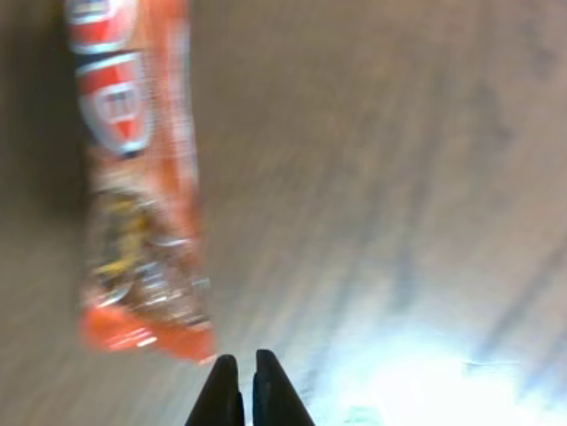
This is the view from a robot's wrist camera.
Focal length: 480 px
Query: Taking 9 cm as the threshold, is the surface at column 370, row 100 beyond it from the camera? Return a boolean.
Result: true
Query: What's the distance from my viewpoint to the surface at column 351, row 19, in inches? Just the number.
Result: 7.5
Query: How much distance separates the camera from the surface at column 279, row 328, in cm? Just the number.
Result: 18.5
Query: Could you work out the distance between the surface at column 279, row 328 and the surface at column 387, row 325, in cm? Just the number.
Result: 4.3
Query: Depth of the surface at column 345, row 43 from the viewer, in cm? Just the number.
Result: 18.9
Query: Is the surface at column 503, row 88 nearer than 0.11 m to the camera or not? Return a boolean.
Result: false
